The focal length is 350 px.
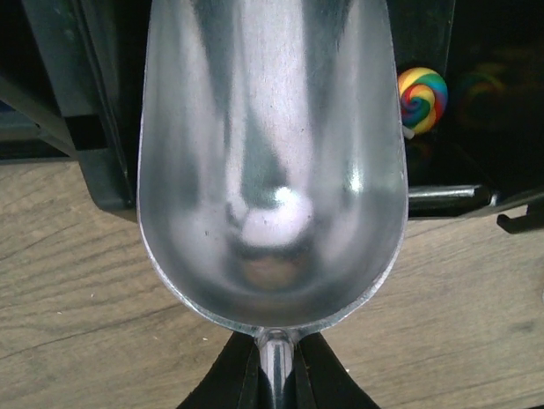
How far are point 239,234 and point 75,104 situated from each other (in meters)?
0.046

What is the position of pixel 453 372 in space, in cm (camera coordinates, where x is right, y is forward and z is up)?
(12.0, 22.4, -11.1)

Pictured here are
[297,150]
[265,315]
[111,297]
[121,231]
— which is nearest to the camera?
[265,315]

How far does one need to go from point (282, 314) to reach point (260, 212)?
0.029 meters

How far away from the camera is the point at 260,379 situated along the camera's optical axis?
6.4 cm

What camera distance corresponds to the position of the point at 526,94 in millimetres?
97

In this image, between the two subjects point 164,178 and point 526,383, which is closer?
point 164,178

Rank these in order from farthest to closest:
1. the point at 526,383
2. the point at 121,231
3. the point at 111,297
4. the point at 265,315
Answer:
the point at 526,383 > the point at 111,297 > the point at 121,231 > the point at 265,315

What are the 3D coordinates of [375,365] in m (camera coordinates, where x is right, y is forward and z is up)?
(0.066, 0.219, -0.103)

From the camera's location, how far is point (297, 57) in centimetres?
9.6

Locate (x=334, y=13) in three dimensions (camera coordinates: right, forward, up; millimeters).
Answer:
(17, 92, 51)

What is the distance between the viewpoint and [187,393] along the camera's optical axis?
0.230 meters

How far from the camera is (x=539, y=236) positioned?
0.175 metres

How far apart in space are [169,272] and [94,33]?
4.7 centimetres

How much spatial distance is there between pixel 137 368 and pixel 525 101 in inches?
9.43

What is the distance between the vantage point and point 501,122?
107mm

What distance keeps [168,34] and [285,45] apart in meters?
0.031

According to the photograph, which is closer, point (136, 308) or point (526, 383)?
point (136, 308)

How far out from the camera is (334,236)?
0.087 m

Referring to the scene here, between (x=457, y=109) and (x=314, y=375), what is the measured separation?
0.371ft

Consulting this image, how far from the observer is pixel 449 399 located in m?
0.238

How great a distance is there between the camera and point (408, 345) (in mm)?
211

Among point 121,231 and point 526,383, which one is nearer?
point 121,231
